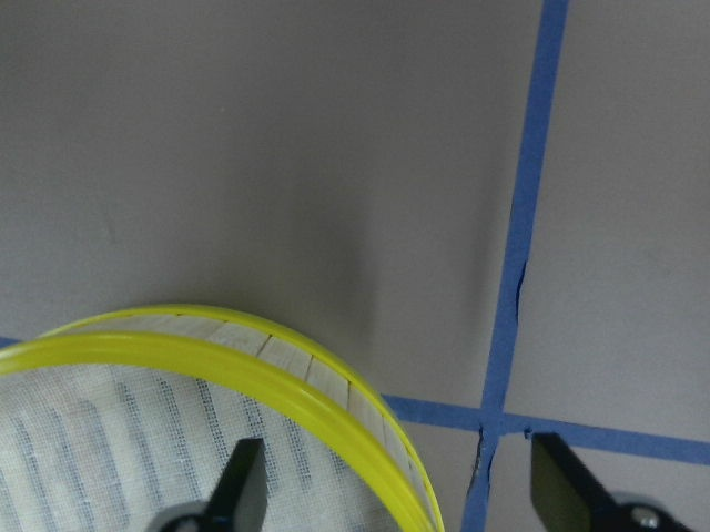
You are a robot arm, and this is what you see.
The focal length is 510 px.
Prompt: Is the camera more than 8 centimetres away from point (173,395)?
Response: Yes.

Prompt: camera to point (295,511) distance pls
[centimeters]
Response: Approx. 19.2 centimetres.

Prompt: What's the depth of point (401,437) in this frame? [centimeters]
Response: Approx. 19.6 centimetres.

